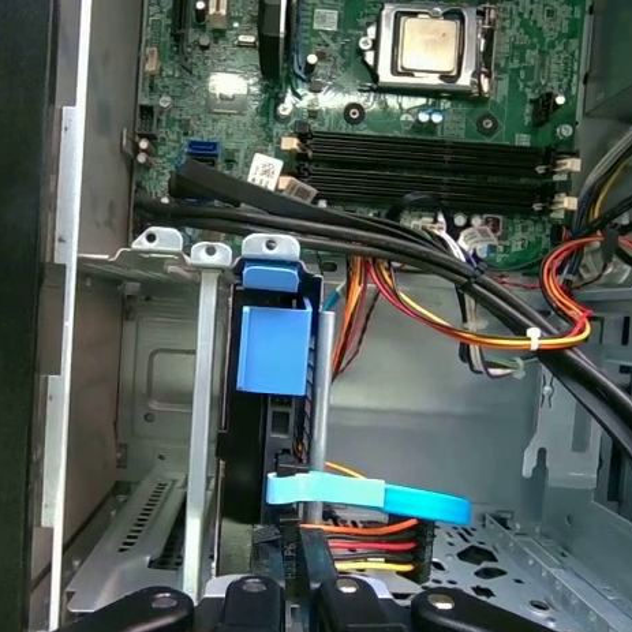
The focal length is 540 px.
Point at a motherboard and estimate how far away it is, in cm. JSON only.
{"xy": [356, 105], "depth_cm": 29.8}
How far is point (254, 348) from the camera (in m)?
0.164
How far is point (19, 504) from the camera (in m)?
0.148
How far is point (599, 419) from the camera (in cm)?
21.2
